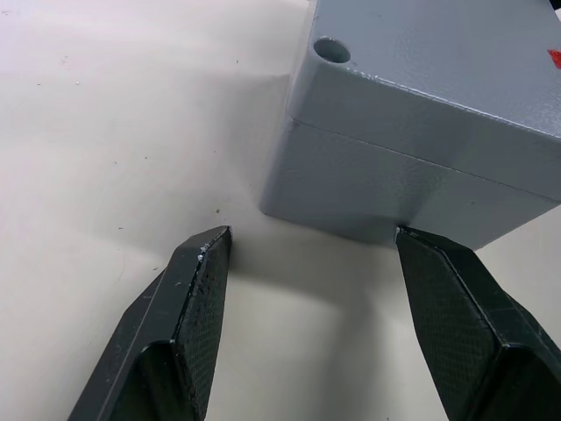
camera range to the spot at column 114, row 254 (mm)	96
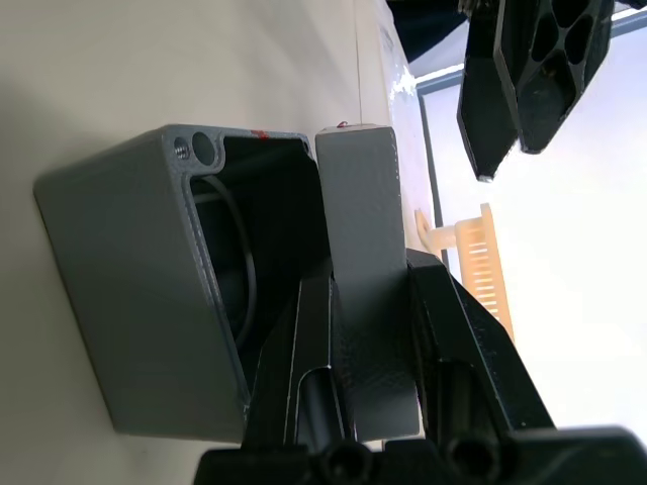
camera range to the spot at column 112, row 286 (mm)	92
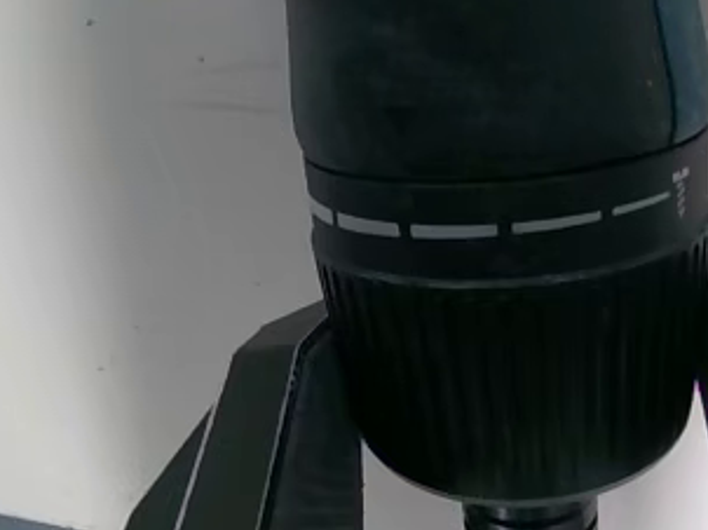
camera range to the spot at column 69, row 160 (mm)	132
